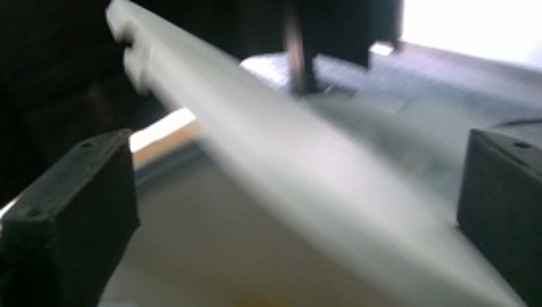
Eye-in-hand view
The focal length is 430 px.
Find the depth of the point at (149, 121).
147.9 centimeters.

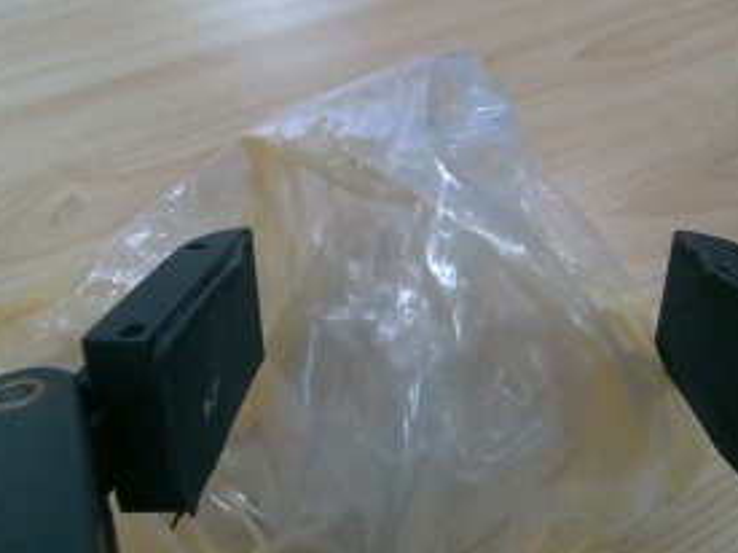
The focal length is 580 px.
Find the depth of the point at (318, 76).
17.6 centimeters.

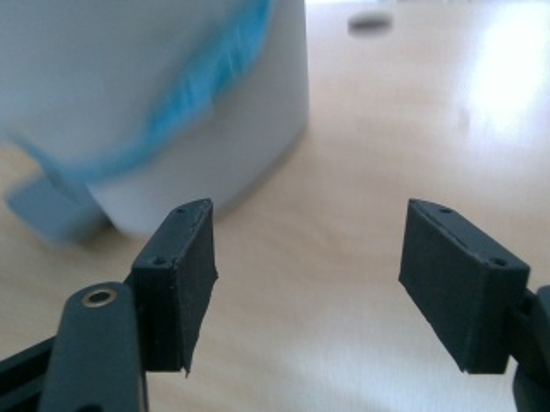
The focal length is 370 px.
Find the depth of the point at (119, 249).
22.4 centimeters.

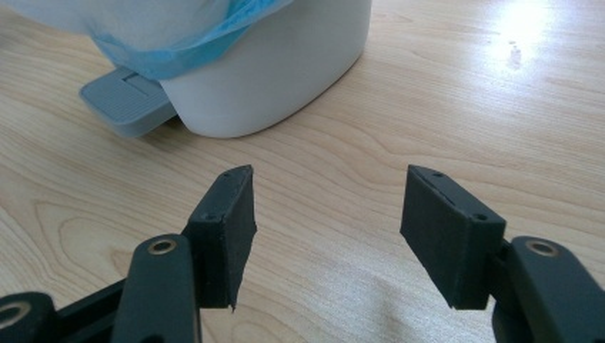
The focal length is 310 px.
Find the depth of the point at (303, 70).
18.6 centimeters.

